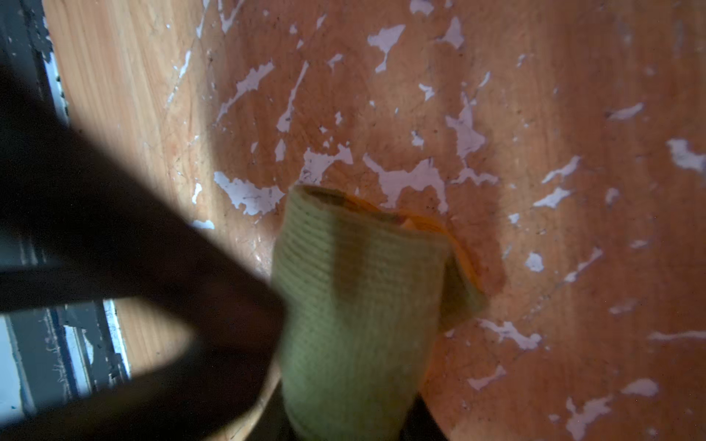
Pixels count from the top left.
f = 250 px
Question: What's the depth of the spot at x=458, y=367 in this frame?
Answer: Around 10.0 centimetres.

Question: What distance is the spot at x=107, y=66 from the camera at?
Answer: Maybe 13.3 centimetres.

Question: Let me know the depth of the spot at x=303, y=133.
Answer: Roughly 10.6 centimetres.

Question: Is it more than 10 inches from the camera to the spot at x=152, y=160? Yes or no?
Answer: No

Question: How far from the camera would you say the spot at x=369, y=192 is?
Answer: Its depth is about 10.2 centimetres.

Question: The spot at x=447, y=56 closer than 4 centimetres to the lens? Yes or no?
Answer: No

